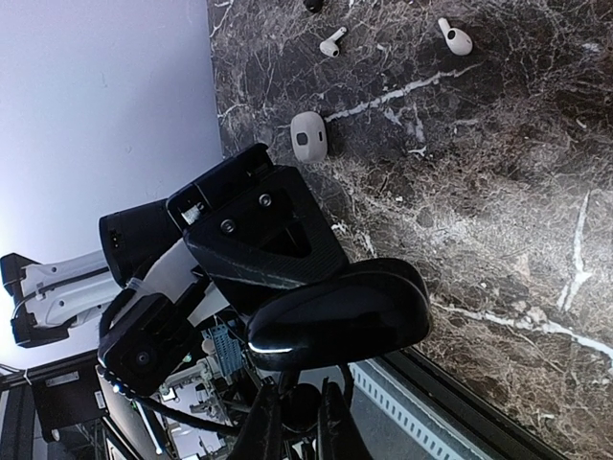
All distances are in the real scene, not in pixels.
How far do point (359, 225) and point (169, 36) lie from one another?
54.5 centimetres

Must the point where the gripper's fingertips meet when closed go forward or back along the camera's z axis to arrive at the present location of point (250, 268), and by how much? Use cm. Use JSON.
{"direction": "forward", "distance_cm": 3.0}

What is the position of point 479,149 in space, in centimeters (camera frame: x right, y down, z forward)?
(11.4, -5.0, 17.9)

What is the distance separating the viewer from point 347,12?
0.236m

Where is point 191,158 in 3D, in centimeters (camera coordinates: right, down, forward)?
(-22.0, -15.0, 64.6)

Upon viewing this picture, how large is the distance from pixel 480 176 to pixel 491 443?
0.228m

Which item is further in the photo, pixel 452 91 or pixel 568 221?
pixel 452 91

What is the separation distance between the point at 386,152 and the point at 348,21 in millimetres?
120

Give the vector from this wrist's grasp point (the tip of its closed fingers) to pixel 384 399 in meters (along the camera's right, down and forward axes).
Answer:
(0.103, 0.146, 0.250)

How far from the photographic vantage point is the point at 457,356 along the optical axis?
0.236m

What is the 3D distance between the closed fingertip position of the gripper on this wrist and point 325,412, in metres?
0.023

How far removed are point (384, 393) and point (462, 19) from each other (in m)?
0.370

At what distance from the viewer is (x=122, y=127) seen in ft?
1.836

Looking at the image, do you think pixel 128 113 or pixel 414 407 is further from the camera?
pixel 128 113

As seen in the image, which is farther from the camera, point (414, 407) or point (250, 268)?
point (414, 407)

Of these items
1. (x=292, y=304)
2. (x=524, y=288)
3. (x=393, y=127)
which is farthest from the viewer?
(x=393, y=127)

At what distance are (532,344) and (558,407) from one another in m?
0.055

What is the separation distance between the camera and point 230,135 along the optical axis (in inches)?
22.43

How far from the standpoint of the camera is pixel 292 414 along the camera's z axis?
75mm

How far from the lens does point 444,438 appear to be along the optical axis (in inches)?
10.26

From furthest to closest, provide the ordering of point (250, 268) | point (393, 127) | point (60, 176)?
point (60, 176) → point (393, 127) → point (250, 268)

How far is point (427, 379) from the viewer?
0.274 meters

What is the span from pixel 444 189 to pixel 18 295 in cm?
38.8

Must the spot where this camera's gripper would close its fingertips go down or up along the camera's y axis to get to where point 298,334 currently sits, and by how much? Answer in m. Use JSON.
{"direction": "up", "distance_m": 0.024}

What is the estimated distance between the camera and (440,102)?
19.4 cm

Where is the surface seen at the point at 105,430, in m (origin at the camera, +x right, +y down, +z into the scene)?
(-2.925, 3.052, 3.779)

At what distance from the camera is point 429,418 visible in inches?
10.91
